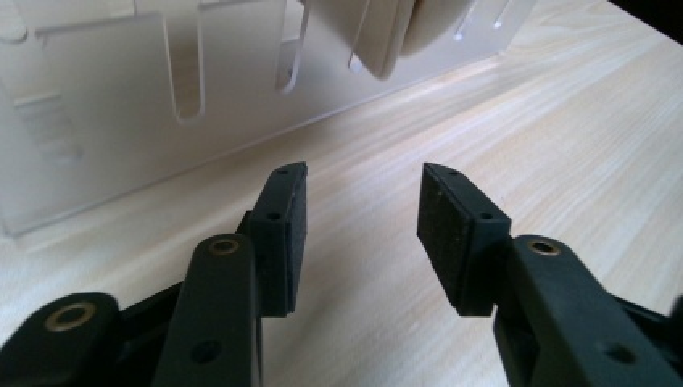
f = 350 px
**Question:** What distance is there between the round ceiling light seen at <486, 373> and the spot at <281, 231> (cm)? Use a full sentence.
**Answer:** I don't see a round ceiling light.

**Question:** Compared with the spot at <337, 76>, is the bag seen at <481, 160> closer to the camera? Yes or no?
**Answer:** I'd need a view that shows the bag, and this one doesn't.

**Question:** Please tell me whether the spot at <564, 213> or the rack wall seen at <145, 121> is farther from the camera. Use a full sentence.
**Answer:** Comparing the spot at <564, 213> with the rack wall seen at <145, 121>, the object at greater depth is the spot at <564, 213>.

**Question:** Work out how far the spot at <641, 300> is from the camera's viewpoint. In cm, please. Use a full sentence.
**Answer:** The camera's distance to the spot at <641, 300> comes out to 16 cm.

